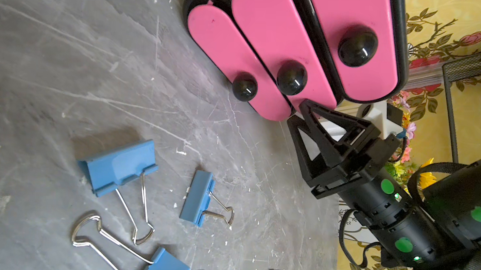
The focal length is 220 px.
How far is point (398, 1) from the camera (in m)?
0.16
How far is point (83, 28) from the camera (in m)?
0.16
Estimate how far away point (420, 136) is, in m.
0.65
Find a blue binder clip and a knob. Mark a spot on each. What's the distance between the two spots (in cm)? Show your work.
Blue binder clip: pixel (202, 185), depth: about 22.9 cm
Knob: pixel (359, 41), depth: about 18.0 cm
Offset across the image: about 18.0 cm
Depth offset = 22.9 - 18.0 = 4.9 cm
Straight-line distance = sqrt(offset across the image^2 + depth offset^2) = sqrt(18.0^2 + 4.9^2) = 18.7 cm
